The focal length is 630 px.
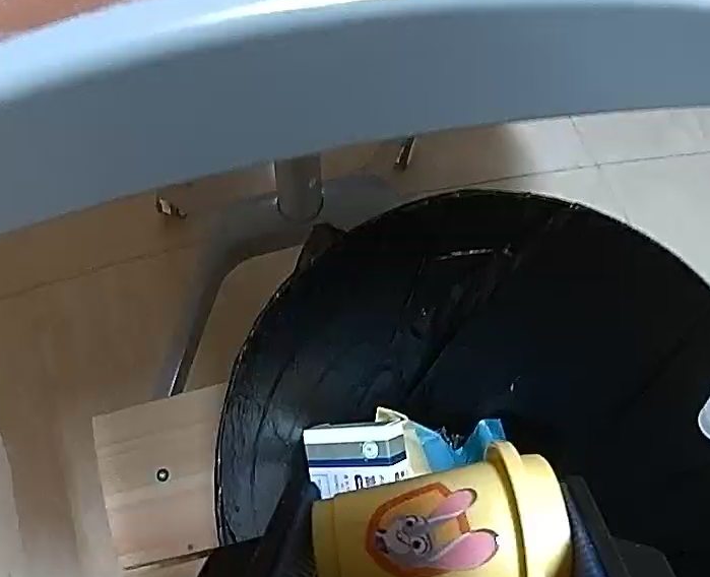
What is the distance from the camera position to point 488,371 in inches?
12.92

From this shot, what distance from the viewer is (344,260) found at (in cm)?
25.1

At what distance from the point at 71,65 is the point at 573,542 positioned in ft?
0.36

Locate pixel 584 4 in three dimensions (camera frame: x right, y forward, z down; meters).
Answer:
(0.039, 0.098, -0.052)

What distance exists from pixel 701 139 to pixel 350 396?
1.22m

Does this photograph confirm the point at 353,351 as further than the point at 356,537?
Yes

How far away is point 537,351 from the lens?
0.31 m

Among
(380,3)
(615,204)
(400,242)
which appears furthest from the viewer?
(615,204)

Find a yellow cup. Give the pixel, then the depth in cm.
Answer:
(441, 549), 9.2 cm

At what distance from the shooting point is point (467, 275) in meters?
0.28

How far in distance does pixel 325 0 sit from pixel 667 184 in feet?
3.98

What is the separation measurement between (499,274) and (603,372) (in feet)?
0.26

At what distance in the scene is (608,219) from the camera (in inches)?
9.77

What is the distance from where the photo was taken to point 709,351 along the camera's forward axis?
241 mm

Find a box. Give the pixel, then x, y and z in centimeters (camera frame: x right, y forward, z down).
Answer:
(357, 453), at (0.0, 28.7, 7.7)

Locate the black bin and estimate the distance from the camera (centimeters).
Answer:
(540, 336), 30.3 centimeters

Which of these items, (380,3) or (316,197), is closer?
(380,3)

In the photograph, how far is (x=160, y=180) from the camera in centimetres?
11.1

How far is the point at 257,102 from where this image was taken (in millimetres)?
102

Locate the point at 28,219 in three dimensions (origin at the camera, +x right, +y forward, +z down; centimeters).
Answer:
(-6.2, 10.7, -1.4)
